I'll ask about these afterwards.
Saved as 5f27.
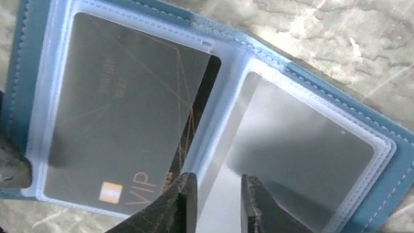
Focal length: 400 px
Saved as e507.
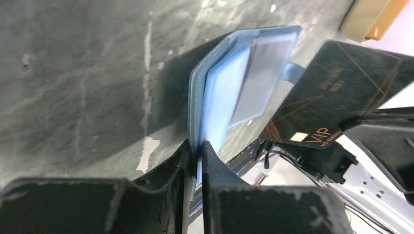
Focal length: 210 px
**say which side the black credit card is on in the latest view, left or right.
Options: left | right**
right

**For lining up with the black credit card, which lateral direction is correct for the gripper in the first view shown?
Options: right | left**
left

